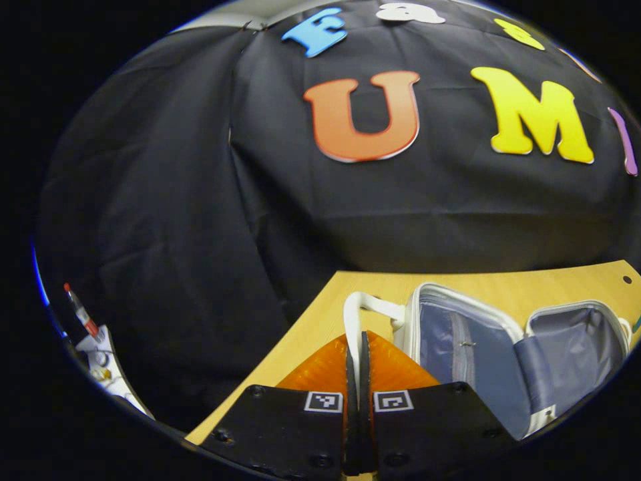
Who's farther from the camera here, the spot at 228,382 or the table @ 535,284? The spot at 228,382
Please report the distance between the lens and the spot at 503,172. 31.9 cm
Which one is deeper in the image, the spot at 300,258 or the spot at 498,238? The spot at 300,258
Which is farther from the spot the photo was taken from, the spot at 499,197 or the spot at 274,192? The spot at 274,192
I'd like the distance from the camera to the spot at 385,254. 52.3 cm
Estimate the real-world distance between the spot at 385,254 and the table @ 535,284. 40.7 cm
